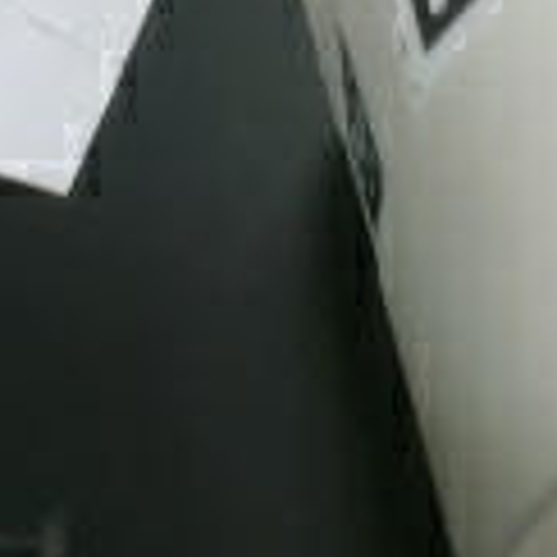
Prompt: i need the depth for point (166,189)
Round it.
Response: 0.19 meters

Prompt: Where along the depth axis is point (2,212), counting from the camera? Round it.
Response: 0.20 meters

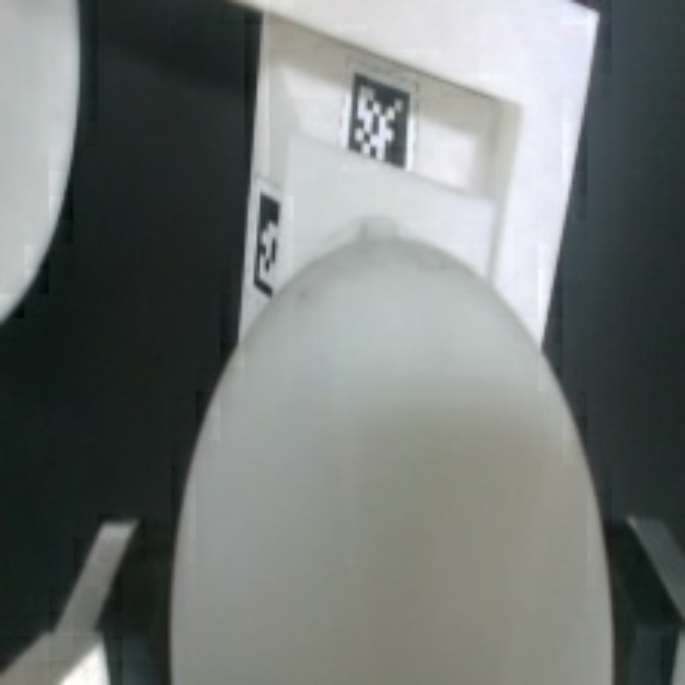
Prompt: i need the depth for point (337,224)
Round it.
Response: 0.13 meters

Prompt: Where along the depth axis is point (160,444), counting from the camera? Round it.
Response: 0.20 meters

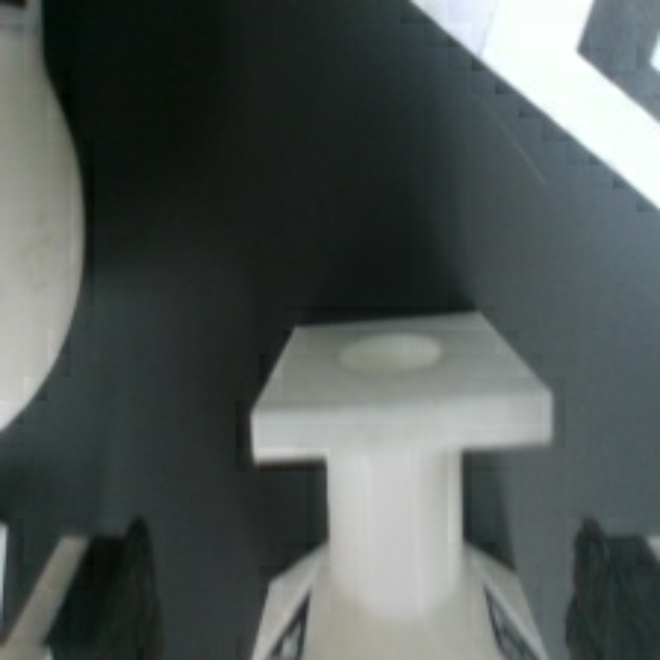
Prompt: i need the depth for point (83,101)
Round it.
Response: 0.13 meters

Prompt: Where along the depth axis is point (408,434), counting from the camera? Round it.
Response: 0.09 meters

